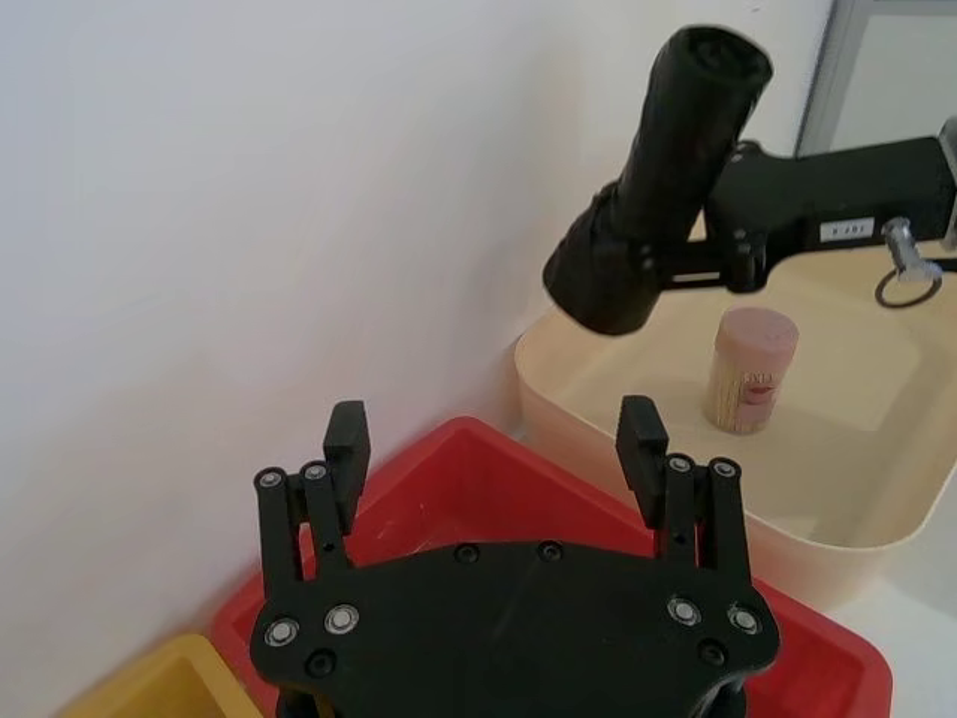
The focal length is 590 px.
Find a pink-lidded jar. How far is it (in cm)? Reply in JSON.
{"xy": [755, 343], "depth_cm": 39.1}
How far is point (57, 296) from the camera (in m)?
0.18
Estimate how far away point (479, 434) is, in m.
0.34
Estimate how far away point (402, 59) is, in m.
0.25
